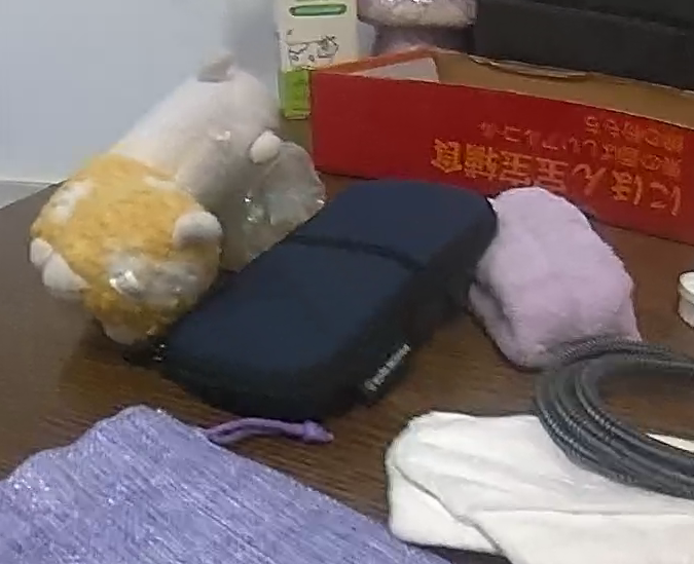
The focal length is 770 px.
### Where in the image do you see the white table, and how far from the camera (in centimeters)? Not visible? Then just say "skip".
skip

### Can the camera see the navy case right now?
Yes

